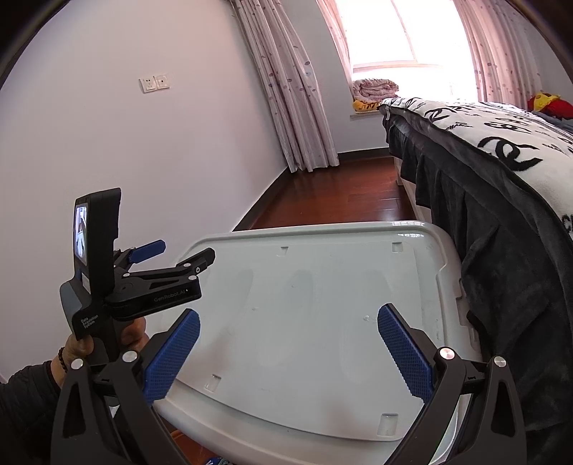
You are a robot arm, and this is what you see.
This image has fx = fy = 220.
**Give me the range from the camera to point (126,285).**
~14.2 centimetres

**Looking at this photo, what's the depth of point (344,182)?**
~155.0 centimetres

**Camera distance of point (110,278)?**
~12.7 centimetres

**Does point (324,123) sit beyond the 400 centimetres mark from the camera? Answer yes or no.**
no

